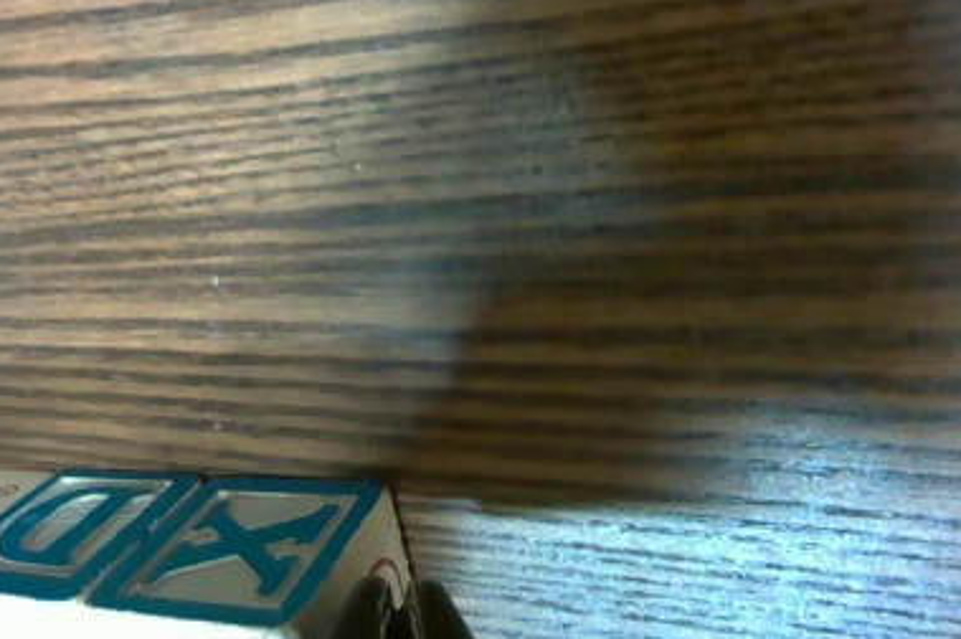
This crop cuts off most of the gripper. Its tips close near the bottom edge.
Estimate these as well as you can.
**Question:** How far apart are the fingertips and the white cube? Report lengths in m. Digits only.
**Answer:** 0.040

